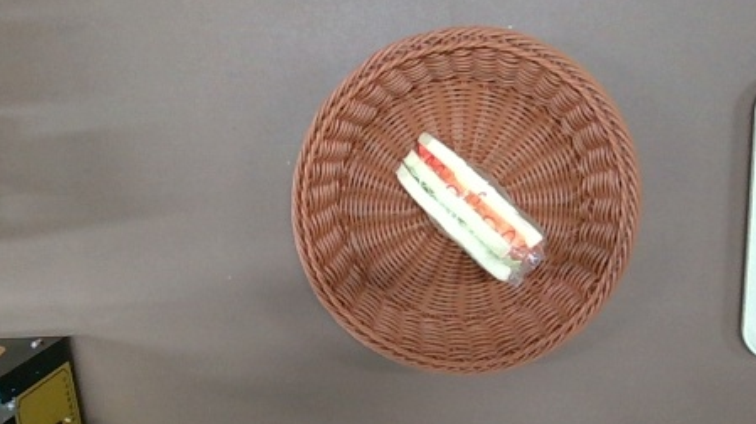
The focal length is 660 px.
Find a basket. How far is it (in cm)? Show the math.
Position in the image: (357, 305)
Opposite edges: (292, 200), (640, 200)
Apparent size = 640 - 292 = 348 px
Actual size ≈ 29.2 cm
Depth = focal length * actual size / apparent size = 660 * 29.2 / 348 = 55.4 cm
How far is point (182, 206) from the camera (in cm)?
61.2
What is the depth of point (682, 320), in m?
0.624
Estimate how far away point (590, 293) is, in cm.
57.2
